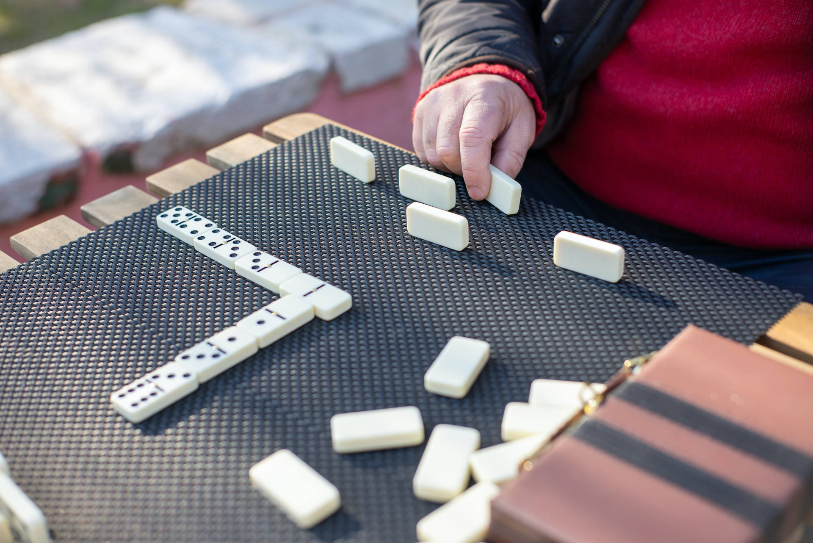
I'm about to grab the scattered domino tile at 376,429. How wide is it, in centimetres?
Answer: 2.0cm
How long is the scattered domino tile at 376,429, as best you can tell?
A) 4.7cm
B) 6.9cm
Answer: A) 4.7cm
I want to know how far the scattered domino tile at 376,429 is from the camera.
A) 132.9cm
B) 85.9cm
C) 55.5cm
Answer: C) 55.5cm
